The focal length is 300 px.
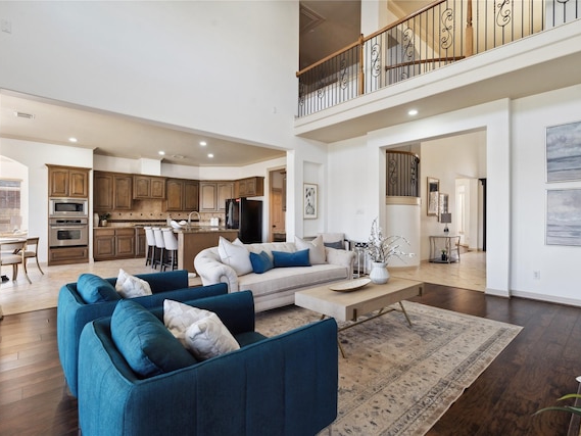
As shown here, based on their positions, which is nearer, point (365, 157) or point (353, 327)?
point (353, 327)

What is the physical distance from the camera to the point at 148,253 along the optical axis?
23.9 ft

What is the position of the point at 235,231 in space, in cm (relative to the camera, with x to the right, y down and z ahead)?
(-125, 30, 672)

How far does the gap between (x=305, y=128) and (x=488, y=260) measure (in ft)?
13.1

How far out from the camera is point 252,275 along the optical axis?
366cm

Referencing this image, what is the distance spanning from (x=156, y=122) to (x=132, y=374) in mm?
4240

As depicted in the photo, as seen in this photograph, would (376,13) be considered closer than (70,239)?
Yes

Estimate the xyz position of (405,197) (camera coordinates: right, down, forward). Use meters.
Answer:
(2.64, -0.47, 6.72)

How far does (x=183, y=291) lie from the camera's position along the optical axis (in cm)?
214

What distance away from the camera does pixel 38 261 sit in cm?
643

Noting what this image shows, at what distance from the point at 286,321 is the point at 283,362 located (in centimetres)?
214

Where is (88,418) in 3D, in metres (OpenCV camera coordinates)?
(-0.78, 0.77, 1.16)

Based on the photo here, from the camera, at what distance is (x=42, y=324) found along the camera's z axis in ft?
10.9

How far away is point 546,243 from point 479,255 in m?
5.31

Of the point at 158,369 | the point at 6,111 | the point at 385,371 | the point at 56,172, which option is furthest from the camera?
the point at 56,172

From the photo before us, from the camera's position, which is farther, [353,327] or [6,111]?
[6,111]

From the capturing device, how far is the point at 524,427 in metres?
1.68

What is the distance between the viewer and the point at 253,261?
3.78 m

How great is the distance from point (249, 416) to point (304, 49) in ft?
30.3

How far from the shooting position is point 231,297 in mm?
2059

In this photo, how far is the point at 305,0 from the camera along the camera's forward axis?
6.54m

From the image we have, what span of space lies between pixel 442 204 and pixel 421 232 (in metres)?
1.50

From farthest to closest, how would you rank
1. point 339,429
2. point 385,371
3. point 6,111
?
point 6,111, point 385,371, point 339,429
